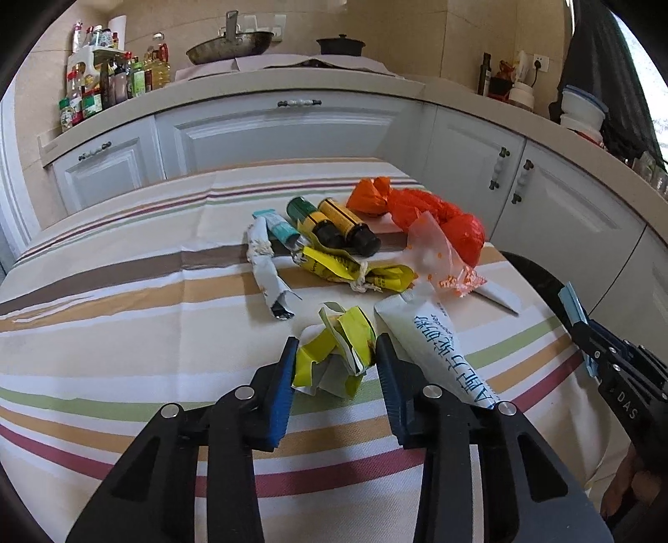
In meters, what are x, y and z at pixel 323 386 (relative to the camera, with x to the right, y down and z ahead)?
(-0.007, 0.052, 0.117)

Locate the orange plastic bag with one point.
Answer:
(422, 213)

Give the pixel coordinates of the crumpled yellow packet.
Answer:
[334, 355]

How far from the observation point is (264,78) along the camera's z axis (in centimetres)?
47.1

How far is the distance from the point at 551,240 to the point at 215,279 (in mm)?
627

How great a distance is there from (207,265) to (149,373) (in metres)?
0.100

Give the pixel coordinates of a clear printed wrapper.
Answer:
(443,267)

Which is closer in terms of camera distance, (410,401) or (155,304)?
(410,401)

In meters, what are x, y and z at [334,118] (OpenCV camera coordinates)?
(-0.008, -0.462, 0.628)

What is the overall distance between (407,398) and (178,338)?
0.455 feet

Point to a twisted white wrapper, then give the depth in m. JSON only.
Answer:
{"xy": [267, 267], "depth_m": 0.162}

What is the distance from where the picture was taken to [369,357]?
0.353 ft

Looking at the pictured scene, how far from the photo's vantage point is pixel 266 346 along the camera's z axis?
0.463 ft

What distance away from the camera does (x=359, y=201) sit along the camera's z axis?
239 mm

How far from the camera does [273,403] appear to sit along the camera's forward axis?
0.073 metres

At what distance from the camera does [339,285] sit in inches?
7.15

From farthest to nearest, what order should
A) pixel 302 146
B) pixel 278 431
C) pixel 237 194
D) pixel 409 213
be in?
pixel 302 146 > pixel 237 194 > pixel 409 213 > pixel 278 431

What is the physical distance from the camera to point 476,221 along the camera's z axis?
0.617 feet

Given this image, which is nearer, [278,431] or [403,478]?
[278,431]

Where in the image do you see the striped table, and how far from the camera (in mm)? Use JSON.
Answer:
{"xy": [125, 293], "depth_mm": 157}

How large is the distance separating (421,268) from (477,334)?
6.4 centimetres

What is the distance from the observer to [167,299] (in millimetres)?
159

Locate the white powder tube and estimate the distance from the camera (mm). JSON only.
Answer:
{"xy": [439, 351], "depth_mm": 115}
